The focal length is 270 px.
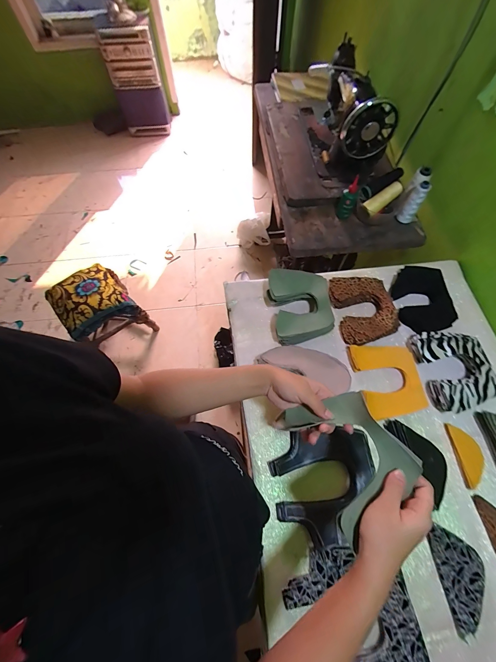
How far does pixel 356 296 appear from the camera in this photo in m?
0.658

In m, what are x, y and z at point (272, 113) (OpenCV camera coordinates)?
(0.088, -0.795, 1.000)

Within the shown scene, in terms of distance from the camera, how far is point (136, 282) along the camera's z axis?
166.7 cm

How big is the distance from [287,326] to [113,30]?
2590mm

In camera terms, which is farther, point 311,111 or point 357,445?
point 311,111

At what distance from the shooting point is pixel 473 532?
0.481m

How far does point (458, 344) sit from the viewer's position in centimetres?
58.0

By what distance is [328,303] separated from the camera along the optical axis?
0.613m

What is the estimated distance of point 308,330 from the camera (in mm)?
602

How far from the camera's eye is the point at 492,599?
0.445 m

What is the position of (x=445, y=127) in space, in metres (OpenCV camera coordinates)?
(0.540, -0.557, 0.750)

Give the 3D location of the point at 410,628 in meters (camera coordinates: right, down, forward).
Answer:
(0.240, 0.439, 0.404)

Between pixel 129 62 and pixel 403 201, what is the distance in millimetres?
2287

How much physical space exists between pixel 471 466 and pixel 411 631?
11.28 inches

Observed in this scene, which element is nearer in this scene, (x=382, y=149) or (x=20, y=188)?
(x=382, y=149)

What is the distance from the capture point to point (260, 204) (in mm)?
2016

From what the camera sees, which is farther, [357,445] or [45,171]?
[45,171]

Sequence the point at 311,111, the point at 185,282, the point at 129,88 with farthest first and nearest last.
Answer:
the point at 129,88
the point at 185,282
the point at 311,111

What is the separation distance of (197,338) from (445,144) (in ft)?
3.857

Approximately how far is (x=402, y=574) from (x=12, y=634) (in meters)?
0.554

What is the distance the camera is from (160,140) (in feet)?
7.500

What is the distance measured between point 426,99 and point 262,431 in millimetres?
1003

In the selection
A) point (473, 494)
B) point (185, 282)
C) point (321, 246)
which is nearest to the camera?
point (473, 494)
